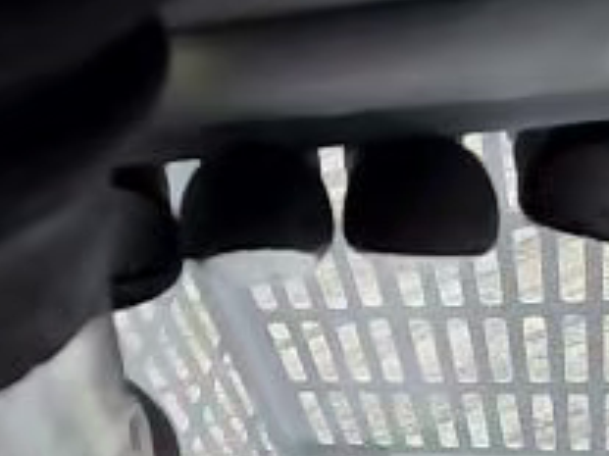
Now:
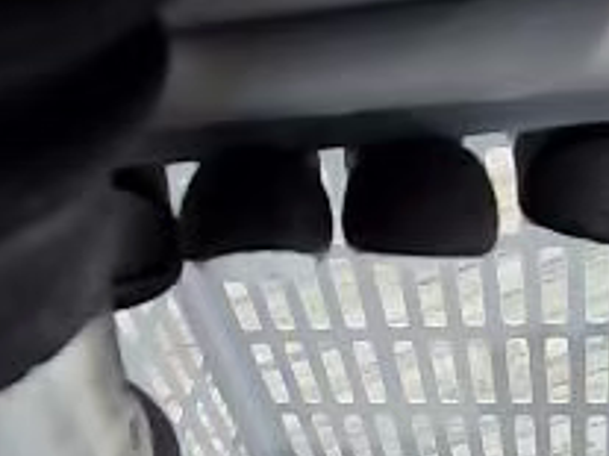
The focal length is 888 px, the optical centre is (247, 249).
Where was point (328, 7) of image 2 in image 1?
on the gripper
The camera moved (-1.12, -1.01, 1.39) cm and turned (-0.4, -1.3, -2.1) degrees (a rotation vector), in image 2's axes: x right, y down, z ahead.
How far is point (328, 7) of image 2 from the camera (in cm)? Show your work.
Match in image 1: it moves with the camera, so can't triangulate
Depth by eye: about 8.0 cm
